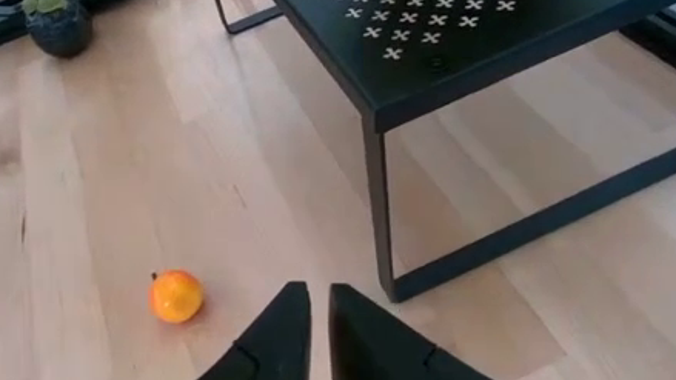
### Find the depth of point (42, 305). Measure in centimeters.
about 31.4 centimeters

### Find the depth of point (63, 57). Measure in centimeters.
about 48.6 centimeters

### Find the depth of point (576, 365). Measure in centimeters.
about 26.6 centimeters

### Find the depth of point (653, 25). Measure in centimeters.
about 39.3 centimeters

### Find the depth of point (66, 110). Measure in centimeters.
about 43.9 centimeters

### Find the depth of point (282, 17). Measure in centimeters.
about 48.5 centimeters

